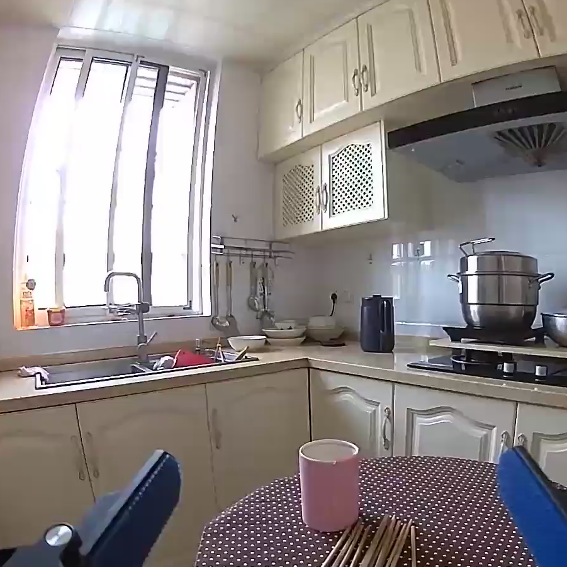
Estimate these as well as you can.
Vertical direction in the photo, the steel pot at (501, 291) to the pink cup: down.
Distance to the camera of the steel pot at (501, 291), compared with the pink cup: farther.
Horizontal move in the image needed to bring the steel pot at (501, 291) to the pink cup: left.
